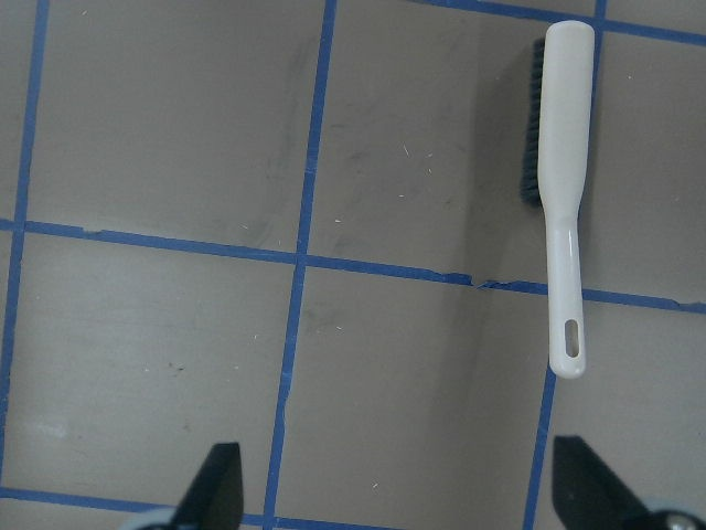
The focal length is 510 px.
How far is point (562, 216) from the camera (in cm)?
40.2
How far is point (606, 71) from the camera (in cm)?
45.1
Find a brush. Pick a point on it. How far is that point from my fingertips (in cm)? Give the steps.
Where the fingertips would meet: at (393, 451), depth ≈ 16.0 cm
Brush: at (563, 66), depth ≈ 39.7 cm
Forward = object depth - fingertip depth = 39.7 - 16.0 = 23.7 cm
Right of the fingertips ≈ 15.0 cm
Down from the fingertips ≈ -21.3 cm
Total distance = √(forward² + right² + down²) = √(23.7² + 15.0² + (-21.3)²) = 35.2 cm
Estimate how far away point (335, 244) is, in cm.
45.3
